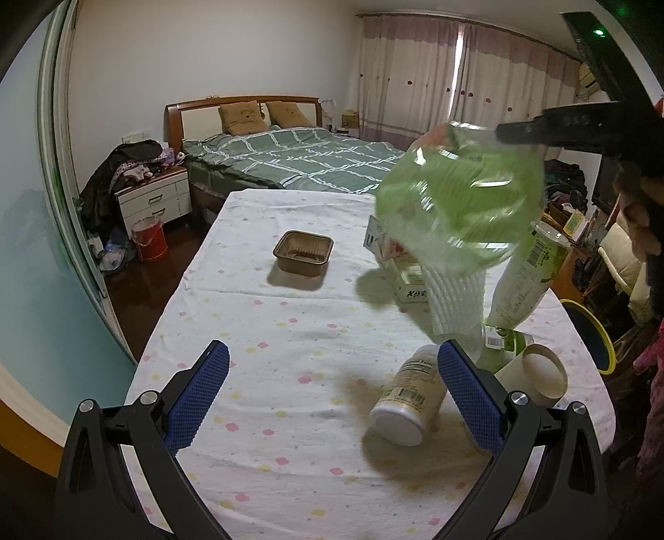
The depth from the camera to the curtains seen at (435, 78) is 229 cm.
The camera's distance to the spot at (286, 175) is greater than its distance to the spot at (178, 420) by 122 cm.
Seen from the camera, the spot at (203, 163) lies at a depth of 156 cm.
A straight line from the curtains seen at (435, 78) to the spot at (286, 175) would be 268 cm long.
